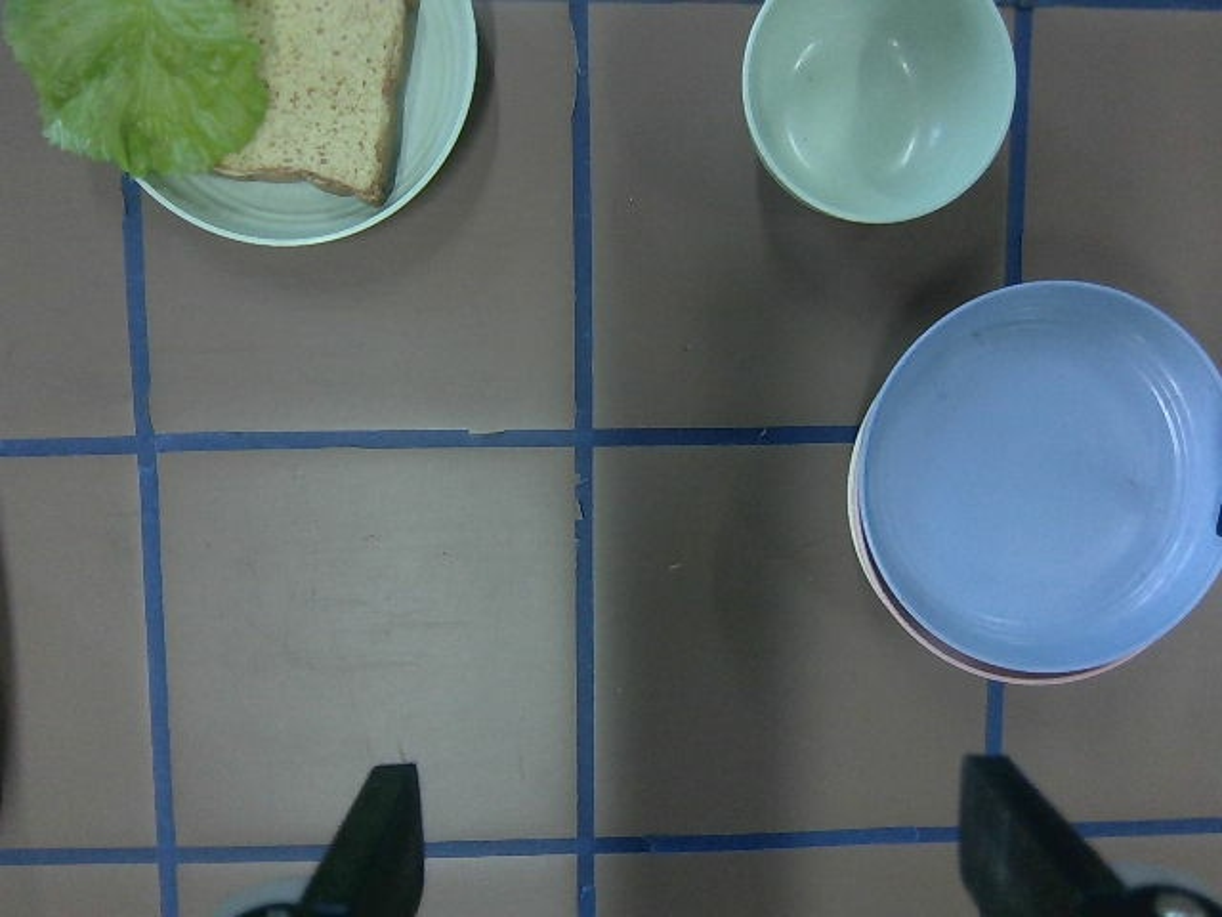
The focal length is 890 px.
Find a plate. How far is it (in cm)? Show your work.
Position in the image: (1041, 440)
Edges: (1040, 283), (1040, 671)
Size in pixels = 671 - 283 = 388 px
Physical size ~ 21.1 cm
Depth = focal length * physical size / size in pixels = 890 * 21.1 / 388 = 48.4 cm
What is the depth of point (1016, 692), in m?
0.523
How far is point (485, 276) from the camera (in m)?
0.488
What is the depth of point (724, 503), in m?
0.505
